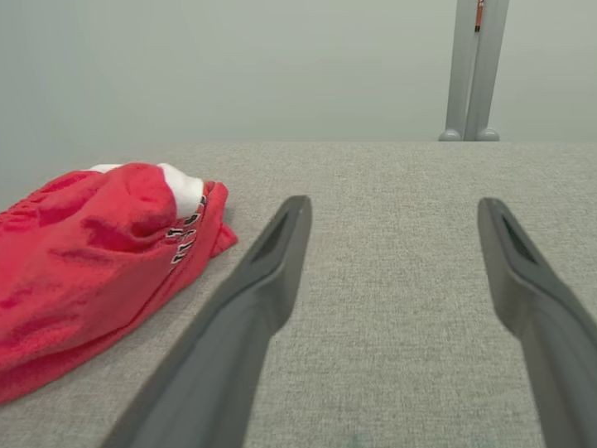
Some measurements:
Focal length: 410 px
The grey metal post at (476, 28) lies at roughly 0.57 m from the camera.
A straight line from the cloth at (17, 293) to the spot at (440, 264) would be 0.20 m long.
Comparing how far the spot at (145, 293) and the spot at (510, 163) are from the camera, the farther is the spot at (510, 163).
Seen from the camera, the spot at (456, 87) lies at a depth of 0.62 m.
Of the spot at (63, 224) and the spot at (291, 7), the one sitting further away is the spot at (291, 7).
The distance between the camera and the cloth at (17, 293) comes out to 0.20 m.
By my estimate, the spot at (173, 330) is 0.22 m from the camera.
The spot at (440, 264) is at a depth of 0.23 m.
